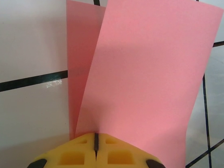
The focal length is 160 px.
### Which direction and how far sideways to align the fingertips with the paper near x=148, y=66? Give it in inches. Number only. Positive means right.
1.2

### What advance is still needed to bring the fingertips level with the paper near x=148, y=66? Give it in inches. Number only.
0.9

